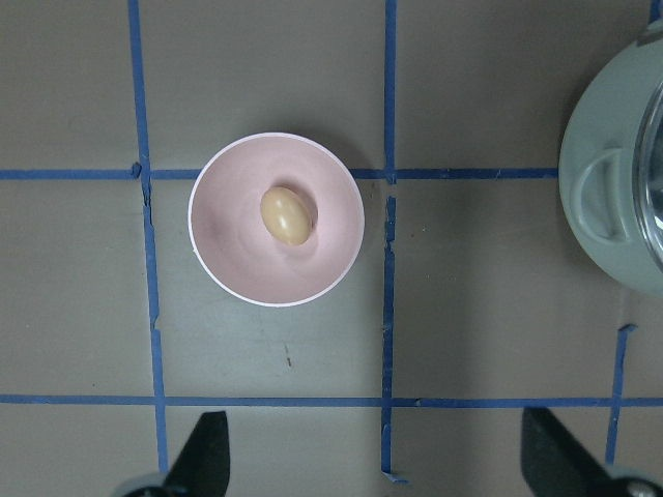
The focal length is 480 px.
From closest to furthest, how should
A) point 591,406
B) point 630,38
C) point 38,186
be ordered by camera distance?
point 630,38 → point 38,186 → point 591,406

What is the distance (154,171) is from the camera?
46.9 cm

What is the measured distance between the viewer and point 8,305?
495mm

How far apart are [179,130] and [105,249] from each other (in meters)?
0.142

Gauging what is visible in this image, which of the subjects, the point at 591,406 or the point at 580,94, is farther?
the point at 591,406

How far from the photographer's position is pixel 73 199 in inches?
18.68

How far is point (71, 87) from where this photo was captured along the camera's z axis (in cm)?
45.6

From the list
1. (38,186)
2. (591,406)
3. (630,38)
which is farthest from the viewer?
(591,406)

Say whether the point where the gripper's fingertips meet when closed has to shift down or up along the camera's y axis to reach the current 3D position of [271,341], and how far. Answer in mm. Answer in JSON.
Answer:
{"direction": "down", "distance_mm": 39}

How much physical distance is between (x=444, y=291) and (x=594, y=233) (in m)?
0.158

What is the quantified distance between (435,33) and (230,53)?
0.192m

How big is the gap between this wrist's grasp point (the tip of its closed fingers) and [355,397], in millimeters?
361

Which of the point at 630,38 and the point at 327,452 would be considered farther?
the point at 327,452

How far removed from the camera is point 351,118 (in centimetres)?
45.8

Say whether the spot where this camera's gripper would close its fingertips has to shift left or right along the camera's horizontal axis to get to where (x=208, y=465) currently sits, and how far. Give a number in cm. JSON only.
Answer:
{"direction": "left", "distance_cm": 4.5}

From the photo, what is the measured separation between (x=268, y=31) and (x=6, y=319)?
0.397m

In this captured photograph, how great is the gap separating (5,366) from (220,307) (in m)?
0.242

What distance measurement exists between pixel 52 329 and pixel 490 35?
20.67 inches

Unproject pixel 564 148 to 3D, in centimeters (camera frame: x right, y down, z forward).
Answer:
(20.7, -9.0, 43.5)

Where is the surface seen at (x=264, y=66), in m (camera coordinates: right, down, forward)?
(-0.067, -0.170, 0.450)

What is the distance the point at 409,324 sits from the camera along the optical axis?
493 mm

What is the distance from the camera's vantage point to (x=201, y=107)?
45.8 cm

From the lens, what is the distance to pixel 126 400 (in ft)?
1.680

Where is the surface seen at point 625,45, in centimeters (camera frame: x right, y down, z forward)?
(26.8, -18.8, 44.2)

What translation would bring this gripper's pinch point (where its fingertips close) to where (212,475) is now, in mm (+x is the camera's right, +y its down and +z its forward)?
(-45, 3, -32)

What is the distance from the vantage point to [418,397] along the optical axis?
1.661 ft
